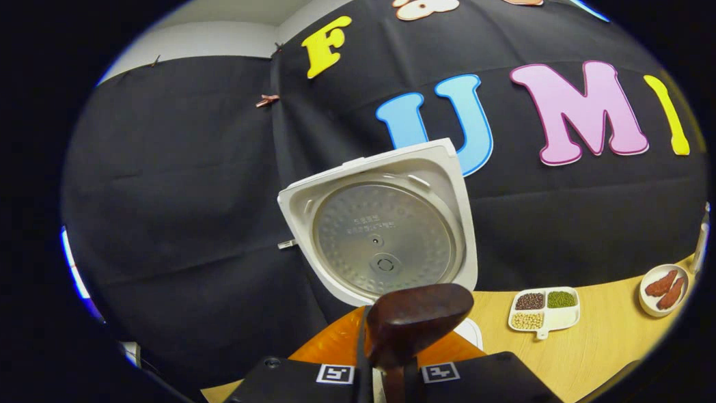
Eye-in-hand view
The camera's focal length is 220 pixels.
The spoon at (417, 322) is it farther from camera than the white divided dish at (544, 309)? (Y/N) N.
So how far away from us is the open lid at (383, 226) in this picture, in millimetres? Approximately 255 mm.
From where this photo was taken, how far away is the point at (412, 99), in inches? It's about 22.5 in away.
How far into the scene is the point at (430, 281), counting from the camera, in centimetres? Estimated at 25.0 cm.
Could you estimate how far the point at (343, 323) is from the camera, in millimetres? Close to 106 mm.
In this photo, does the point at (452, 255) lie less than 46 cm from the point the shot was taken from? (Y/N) Y.
